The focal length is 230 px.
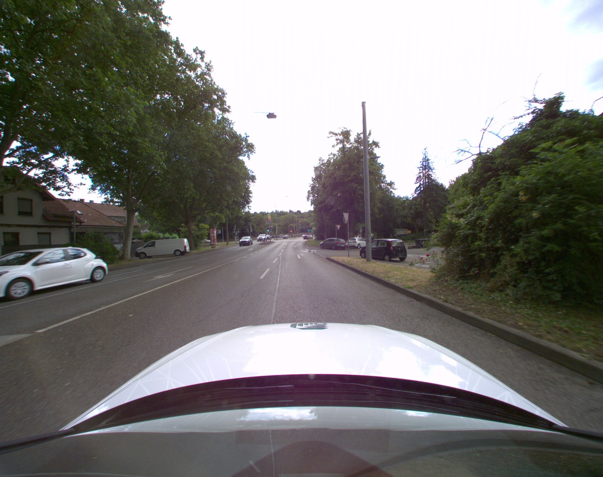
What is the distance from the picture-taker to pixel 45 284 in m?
7.22

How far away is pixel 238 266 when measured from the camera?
12.9m

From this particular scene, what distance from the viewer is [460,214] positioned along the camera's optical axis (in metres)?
6.33

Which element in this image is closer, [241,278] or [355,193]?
[241,278]

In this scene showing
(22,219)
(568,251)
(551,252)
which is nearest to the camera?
(568,251)

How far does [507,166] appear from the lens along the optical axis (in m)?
4.70

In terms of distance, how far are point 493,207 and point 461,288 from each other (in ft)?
7.14

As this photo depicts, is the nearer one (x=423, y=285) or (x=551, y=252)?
(x=551, y=252)

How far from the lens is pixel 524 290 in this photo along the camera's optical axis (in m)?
4.27

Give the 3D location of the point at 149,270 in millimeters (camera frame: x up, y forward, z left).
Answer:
(-1874, 12904, 8907)

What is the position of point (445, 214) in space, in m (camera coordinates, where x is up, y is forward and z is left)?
(0.69, 6.80, -4.21)

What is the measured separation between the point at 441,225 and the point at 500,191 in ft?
7.06

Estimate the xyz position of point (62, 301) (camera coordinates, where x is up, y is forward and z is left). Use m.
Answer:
(-1.72, 6.08, 6.57)

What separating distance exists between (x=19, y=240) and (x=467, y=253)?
28271mm

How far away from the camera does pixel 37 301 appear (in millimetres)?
6322

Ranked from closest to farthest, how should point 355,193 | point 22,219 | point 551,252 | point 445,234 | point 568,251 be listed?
1. point 568,251
2. point 551,252
3. point 445,234
4. point 22,219
5. point 355,193

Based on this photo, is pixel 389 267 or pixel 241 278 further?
pixel 389 267

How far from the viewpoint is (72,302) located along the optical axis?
596cm

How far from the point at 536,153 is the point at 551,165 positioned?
0.31 metres

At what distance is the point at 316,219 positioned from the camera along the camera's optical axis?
185ft

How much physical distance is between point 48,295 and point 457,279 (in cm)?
1241

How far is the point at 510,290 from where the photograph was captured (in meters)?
4.68

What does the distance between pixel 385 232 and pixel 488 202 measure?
4411 cm
